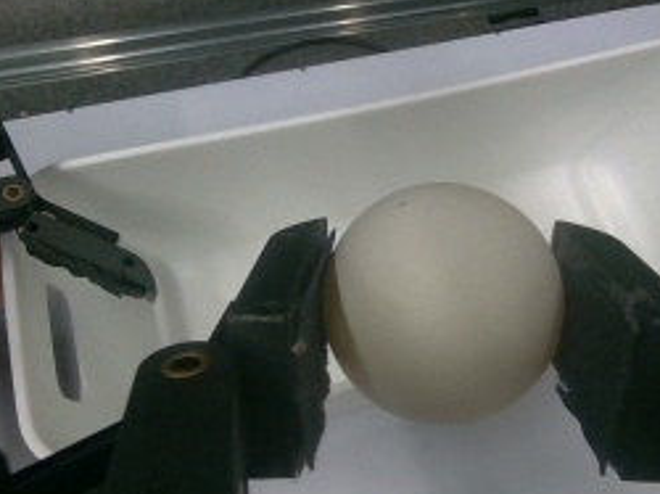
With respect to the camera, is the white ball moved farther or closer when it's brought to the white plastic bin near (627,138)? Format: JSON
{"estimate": "farther"}

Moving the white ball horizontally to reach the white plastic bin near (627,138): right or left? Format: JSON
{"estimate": "right"}

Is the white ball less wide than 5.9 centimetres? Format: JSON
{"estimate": true}

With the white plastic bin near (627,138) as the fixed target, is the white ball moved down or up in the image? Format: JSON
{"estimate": "up"}

